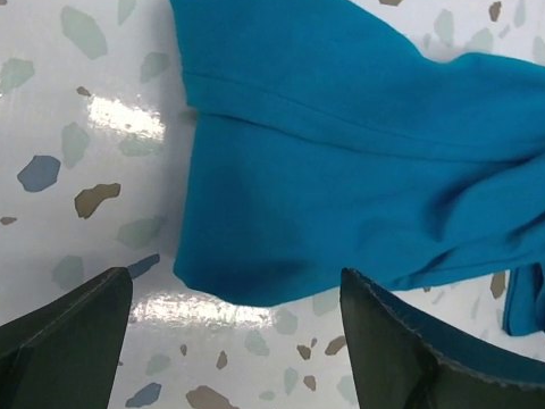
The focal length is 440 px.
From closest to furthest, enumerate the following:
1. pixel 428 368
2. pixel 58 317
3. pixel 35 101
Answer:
pixel 428 368, pixel 58 317, pixel 35 101

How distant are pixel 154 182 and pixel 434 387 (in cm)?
13.7

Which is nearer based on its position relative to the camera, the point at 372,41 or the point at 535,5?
the point at 372,41

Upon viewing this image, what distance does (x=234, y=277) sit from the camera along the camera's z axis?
0.19m

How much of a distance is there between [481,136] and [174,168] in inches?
6.52

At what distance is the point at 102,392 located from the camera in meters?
0.12

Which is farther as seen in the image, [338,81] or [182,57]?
[338,81]

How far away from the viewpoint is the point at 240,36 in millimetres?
173

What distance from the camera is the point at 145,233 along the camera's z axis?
18.2cm

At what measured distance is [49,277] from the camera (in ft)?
0.55

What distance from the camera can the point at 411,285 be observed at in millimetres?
239

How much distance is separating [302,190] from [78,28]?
109 millimetres

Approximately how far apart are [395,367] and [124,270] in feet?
0.29

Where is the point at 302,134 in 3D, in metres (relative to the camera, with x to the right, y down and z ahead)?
(0.013, -0.030, 0.192)

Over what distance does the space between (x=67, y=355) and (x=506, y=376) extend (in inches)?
3.41

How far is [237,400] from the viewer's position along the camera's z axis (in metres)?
0.21

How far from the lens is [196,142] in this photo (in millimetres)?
179

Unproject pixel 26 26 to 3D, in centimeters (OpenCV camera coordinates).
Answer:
(-8.8, -6.4, 15.5)

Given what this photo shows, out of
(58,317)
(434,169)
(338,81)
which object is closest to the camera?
(58,317)

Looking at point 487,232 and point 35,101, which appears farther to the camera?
point 487,232

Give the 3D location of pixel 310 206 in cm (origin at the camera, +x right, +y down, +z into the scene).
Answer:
(1.7, 0.1, 19.8)

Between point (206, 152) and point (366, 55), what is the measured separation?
83mm

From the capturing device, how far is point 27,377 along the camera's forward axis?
80 mm
